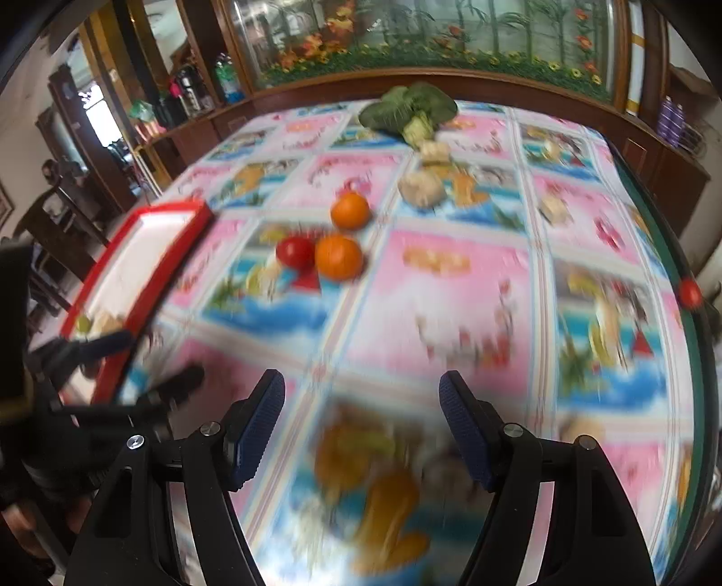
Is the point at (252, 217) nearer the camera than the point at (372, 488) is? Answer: No
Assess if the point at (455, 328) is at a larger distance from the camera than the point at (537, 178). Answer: No
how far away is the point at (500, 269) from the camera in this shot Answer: 0.194 meters
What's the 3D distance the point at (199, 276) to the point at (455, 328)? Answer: 0.244 meters
